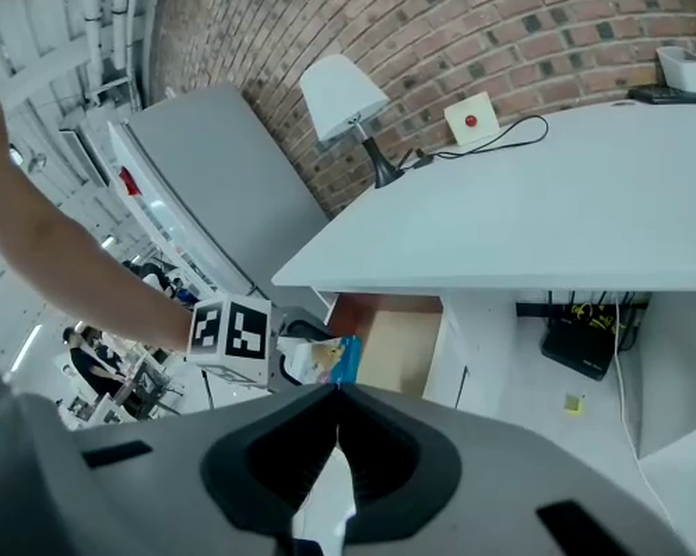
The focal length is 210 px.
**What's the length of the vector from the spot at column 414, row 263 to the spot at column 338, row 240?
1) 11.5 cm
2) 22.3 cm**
2

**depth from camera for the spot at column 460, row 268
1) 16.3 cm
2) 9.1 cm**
1

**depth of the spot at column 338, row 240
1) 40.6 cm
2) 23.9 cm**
1

